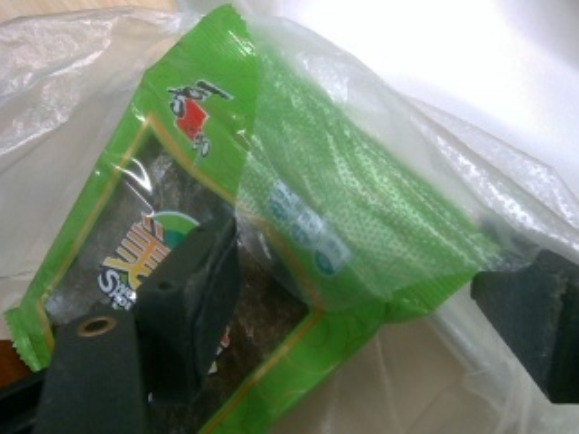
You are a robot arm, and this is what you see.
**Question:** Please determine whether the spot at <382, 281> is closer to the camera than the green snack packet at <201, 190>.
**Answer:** Yes.

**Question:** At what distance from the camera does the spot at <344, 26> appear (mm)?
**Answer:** About 166 millimetres.

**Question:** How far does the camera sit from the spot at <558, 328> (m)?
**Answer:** About 0.066 metres.

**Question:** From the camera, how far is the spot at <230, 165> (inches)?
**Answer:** About 3.8 inches.

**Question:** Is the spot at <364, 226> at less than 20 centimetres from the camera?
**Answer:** Yes.

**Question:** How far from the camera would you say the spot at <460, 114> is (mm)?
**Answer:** About 143 millimetres.

